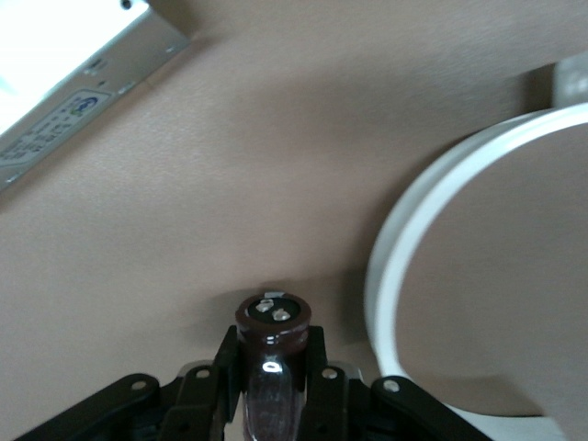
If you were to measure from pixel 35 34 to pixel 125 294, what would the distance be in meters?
0.110

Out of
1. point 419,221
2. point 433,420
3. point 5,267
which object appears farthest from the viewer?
point 5,267

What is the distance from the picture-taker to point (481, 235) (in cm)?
15.8

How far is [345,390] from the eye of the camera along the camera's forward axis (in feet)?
0.359

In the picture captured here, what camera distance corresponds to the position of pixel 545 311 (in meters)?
0.168

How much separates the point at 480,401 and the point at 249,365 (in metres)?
0.127

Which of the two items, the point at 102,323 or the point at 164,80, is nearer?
the point at 164,80

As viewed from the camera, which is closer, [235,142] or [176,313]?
[235,142]

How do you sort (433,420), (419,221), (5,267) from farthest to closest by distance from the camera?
(5,267) → (419,221) → (433,420)

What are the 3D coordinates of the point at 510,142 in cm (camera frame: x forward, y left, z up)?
(12.5, -7.6, 2.9)

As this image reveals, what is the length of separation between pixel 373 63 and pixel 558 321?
14.8 cm

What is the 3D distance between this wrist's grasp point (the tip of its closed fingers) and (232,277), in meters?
0.043

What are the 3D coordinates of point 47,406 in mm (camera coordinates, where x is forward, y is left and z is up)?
(184, 130, -95)

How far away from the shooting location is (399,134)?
14.8cm

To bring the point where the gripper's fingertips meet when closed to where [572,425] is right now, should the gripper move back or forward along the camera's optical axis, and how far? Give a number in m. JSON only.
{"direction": "forward", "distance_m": 0.022}

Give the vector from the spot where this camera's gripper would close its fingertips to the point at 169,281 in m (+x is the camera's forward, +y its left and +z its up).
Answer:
(0.002, 0.049, 0.036)

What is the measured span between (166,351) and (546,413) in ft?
0.649

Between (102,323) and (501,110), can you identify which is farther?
(102,323)

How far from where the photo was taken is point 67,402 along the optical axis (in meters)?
0.184

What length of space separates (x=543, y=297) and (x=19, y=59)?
223 mm

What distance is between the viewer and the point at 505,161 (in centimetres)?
15.0

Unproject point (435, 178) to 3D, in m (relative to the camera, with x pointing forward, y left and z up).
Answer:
(0.138, -0.054, 0.018)

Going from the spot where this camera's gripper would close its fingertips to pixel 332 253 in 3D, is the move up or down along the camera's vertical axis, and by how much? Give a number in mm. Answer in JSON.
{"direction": "up", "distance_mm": 49}

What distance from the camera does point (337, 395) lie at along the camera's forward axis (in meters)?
0.104

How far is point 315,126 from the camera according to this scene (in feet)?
0.483

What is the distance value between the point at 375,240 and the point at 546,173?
0.077 metres

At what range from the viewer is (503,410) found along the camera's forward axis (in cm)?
18.4
